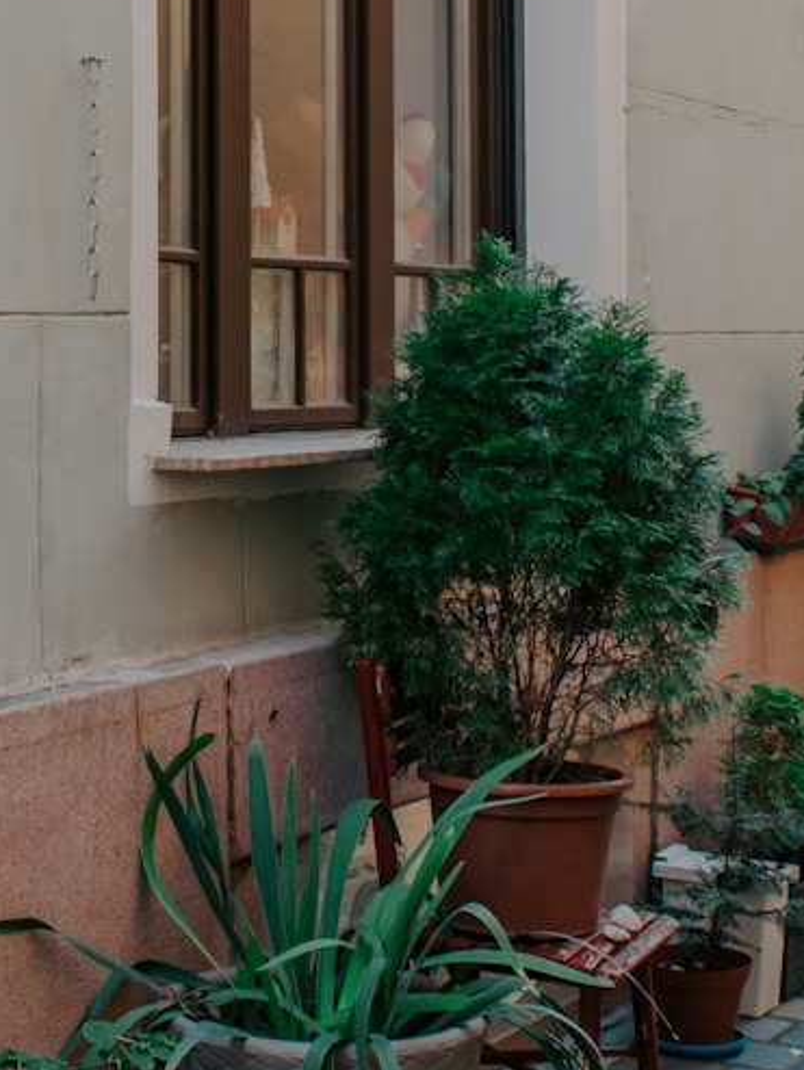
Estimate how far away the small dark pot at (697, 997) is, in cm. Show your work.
Opposite edges: (715, 953), (714, 1059)
True size ~ 23.7 cm
Apparent size = sqrt((715 - 714)**2 + (1059 - 953)**2) = 106 px
Focal length ~ 2490 px
Distance = focal length * true size / apparent size = 2490 * 23.7 / 106 = 556.7 cm
